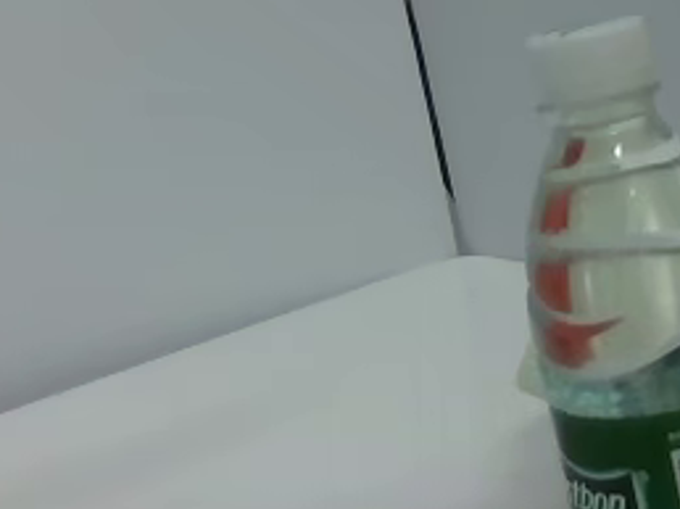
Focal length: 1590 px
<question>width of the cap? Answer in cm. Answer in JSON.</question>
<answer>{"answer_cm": 1.9}</answer>
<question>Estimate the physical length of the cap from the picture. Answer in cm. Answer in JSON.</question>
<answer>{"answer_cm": 3.0}</answer>
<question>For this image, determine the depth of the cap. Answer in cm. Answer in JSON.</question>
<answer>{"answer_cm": 40.4}</answer>
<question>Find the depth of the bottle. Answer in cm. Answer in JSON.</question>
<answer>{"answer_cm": 40.1}</answer>
